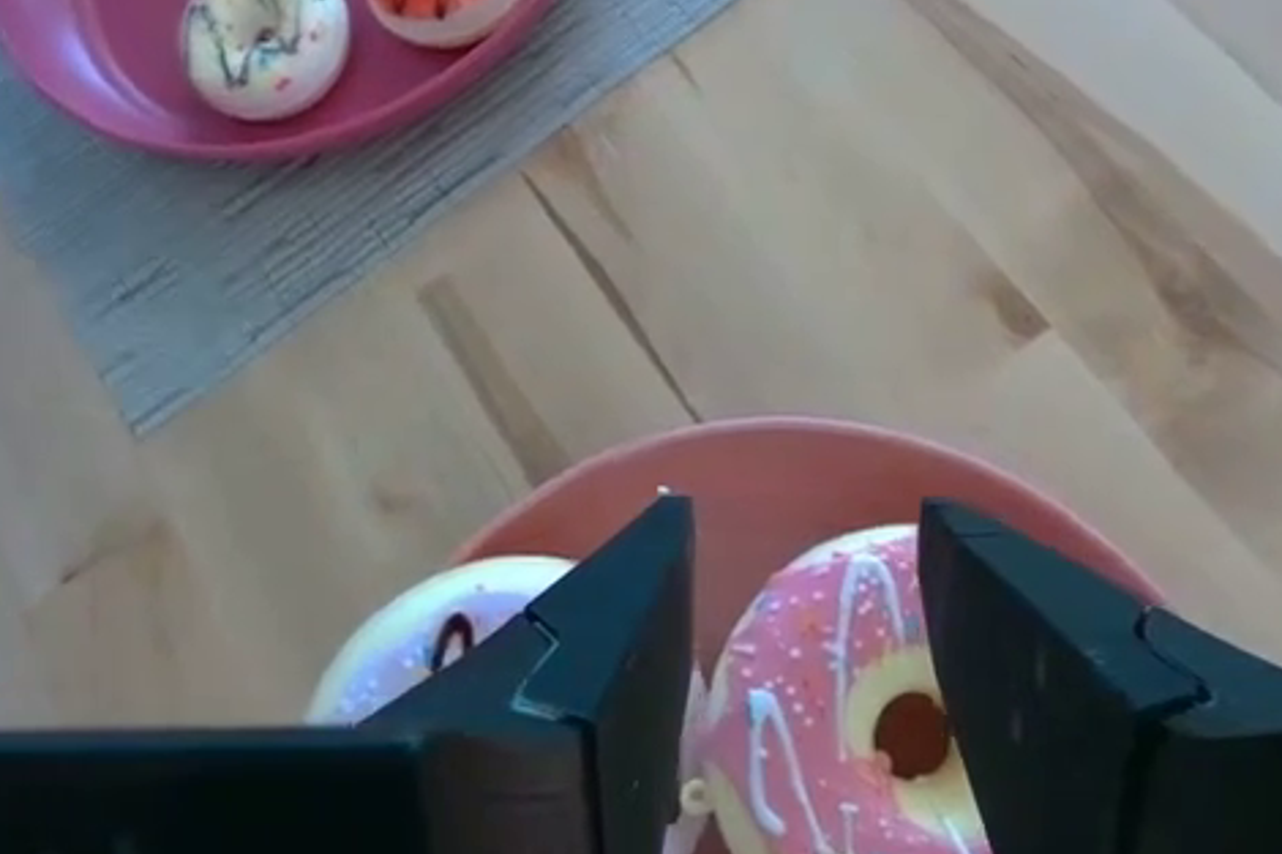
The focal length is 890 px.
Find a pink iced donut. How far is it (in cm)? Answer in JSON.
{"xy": [838, 798], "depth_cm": 16.1}
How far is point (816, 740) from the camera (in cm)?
16.2
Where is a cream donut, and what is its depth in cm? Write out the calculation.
Location: (268, 17)
Opposite edges: (184, 38), (347, 38)
Span in the image = 347 - 184 = 163 px
True span ~ 4.7 cm
Depth = focal length * true span / span in the image = 890 * 4.7 / 163 = 25.7 cm
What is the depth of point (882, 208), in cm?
24.0
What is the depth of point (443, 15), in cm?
24.8
